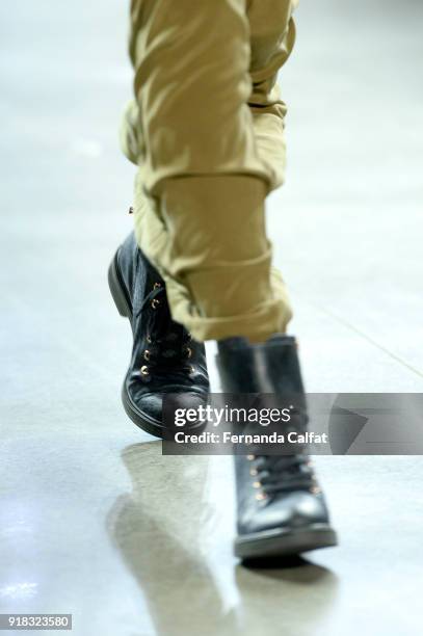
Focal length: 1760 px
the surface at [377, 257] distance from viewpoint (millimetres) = 2944
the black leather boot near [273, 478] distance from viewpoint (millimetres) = 1833
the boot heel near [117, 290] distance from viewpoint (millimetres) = 2296
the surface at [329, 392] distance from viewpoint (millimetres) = 2267
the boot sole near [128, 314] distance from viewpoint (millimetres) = 2280
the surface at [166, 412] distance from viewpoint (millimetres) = 2126
